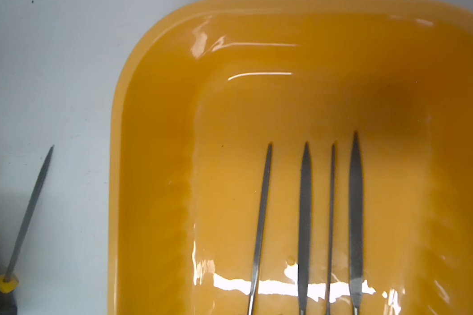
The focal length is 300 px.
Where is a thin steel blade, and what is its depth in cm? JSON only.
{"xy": [42, 173], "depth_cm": 23.1}
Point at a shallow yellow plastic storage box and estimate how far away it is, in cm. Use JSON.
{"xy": [245, 73], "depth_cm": 18.2}
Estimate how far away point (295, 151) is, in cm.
18.2
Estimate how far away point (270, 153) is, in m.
0.184
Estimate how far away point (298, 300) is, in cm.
19.2
